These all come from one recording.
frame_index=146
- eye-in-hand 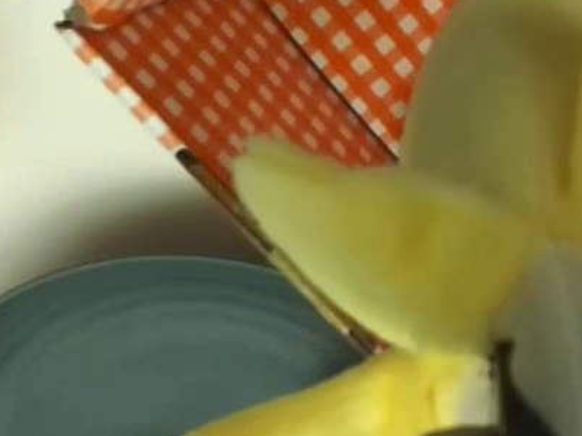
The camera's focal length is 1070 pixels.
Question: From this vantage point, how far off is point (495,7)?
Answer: about 17.9 cm

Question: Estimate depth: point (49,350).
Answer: about 43.7 cm

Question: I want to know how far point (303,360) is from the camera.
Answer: about 43.3 cm

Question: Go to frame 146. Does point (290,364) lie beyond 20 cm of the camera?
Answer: yes

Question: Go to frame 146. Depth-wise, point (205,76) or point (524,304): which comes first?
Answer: point (524,304)

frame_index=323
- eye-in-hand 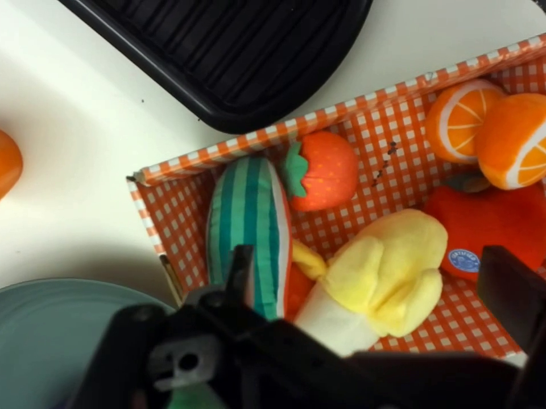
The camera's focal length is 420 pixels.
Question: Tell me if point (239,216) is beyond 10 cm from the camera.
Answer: yes

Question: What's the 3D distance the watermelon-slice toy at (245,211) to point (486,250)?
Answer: about 13.4 cm

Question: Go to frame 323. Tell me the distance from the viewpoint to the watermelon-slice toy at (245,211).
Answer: about 24.5 cm

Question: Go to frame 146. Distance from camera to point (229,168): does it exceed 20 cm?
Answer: yes

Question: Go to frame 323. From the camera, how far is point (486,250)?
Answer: about 14.9 cm

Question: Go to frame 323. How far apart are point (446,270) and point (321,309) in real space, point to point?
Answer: about 9.8 cm

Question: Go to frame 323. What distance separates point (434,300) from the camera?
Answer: about 24.2 cm

